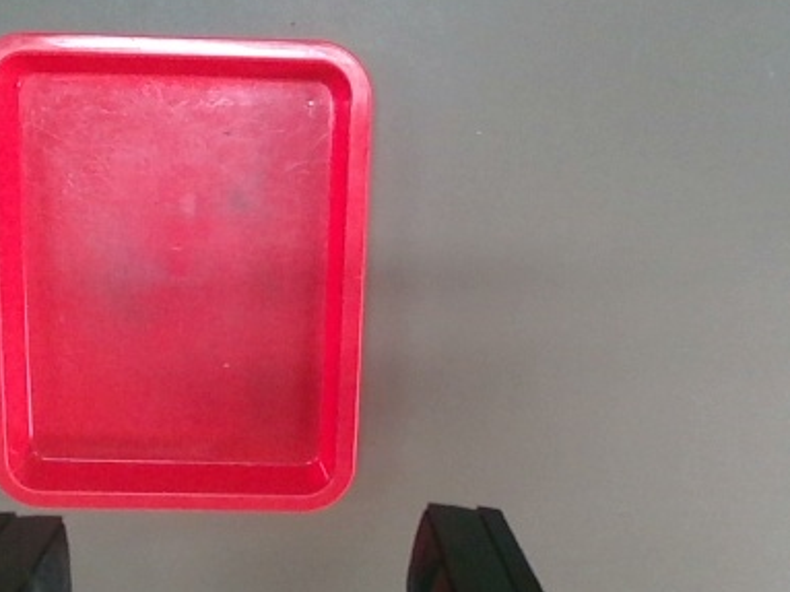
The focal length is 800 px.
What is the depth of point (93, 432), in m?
0.60
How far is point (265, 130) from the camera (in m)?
0.56
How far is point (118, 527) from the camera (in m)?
0.62
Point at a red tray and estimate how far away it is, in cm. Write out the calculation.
Position in the image: (172, 186)
Opposite edges: (166, 505), (171, 39)
Span in pixels = √((171 − 166)² + (505 − 39)²) = 466 px
True span ≈ 33.0 cm
Depth = focal length × true span ÷ span in pixels = 800 × 33.0 ÷ 466 = 56.7 cm
